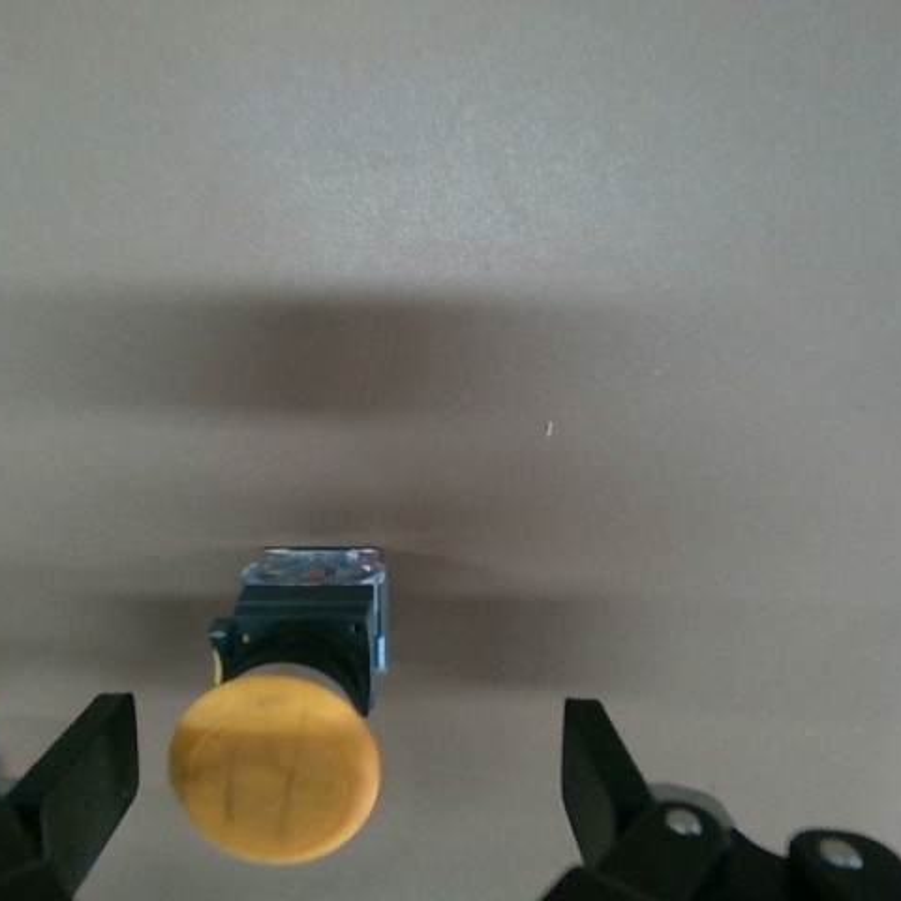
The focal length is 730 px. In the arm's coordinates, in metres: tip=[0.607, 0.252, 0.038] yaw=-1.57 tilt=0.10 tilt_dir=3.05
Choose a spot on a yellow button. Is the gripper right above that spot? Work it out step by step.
Yellow button: pixel (273, 755)
Where the gripper would land: (356, 717)
Offset right in the picture ≈ -0.012 m
Offset up in the picture ≈ 0.016 m, ignoring height (the point only appears below the landing spot because of the viewpoint)
Picture right, in the arm's axes = (cos(yaw), sin(yaw)) = (cos(-1.57), sin(-1.57)) = (0.001, -1.000)
Picture up, in the arm's axes = (-sin(yaw), cos(yaw)) = (1.000, 0.001)
Move = offset right × picture right + offset up × picture up = -0.012 × (0.001, -1.000) + 0.016 × (1.000, 0.001) = (0.016, 0.012) m
Target = tip + move = (0.607, 0.252) + (0.016, 0.012) = (0.623, 0.264) m
Length of the move = √(0.016² + 0.012²) = 0.02000 m
Lined up (within 0.02 m)? 0.02000 ≥ 0.02, so no
